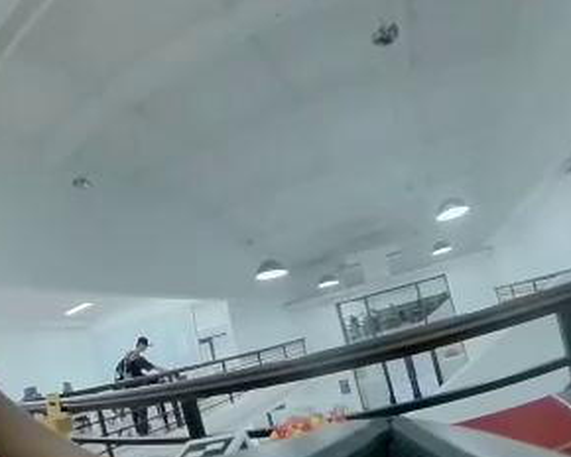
Guess how far the point at x=510, y=71 is from the lens.
(A) 614 cm (B) 304 cm
Answer: B
What's the distance from my viewpoint to the point at x=268, y=132?
(A) 414 cm (B) 265 cm
Answer: A
Estimate depth: the point at x=146, y=142.
(A) 240 cm (B) 392 cm (C) 90 cm (D) 147 cm
Answer: B
Am I right that the point at x=140, y=278 is closer to the camera than the point at x=351, y=83, or not?
(A) Yes (B) No
Answer: B
Estimate depth: the point at x=512, y=377.
(A) 45 cm (B) 67 cm
Answer: B
What's the camera depth reading for the point at x=361, y=241?
(A) 3303 cm (B) 702 cm (C) 1522 cm (D) 323 cm
Answer: B
How distant is the point at x=512, y=377 from the point at x=146, y=142?
(A) 438 cm (B) 1484 cm (C) 806 cm
Answer: A
The point at x=351, y=83 is how far from the point at x=268, y=132?
(A) 87 cm (B) 59 cm (C) 128 cm (D) 189 cm
Answer: C
